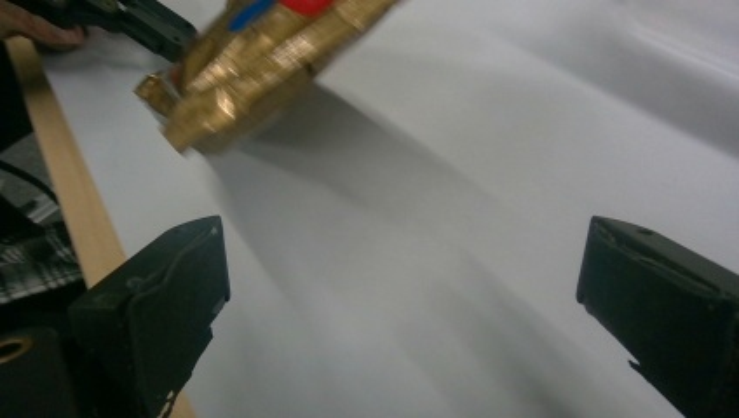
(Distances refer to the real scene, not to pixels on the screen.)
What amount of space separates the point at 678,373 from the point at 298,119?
176 mm

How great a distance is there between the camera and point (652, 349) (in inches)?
2.82

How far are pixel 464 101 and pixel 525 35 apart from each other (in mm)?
52

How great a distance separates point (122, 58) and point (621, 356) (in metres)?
0.319

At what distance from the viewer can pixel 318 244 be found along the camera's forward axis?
0.532 feet

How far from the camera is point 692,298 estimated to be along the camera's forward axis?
0.205 feet

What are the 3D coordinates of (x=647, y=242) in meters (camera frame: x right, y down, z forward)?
(0.056, 0.007, 0.075)

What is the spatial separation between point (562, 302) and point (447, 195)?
0.192ft

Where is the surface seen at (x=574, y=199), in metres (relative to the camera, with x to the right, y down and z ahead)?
(0.080, -0.004, 0.147)

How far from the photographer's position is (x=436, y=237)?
0.498 ft

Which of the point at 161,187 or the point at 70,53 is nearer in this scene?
the point at 161,187

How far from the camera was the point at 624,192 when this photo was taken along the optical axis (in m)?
0.144

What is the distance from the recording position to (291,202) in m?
0.175

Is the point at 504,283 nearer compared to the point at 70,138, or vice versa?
the point at 504,283

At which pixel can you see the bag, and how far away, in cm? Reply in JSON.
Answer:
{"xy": [262, 60], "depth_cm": 11.8}

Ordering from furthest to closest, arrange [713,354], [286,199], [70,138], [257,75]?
[70,138]
[286,199]
[257,75]
[713,354]

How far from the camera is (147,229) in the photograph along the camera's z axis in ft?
0.606

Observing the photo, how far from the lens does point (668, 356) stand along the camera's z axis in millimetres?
68
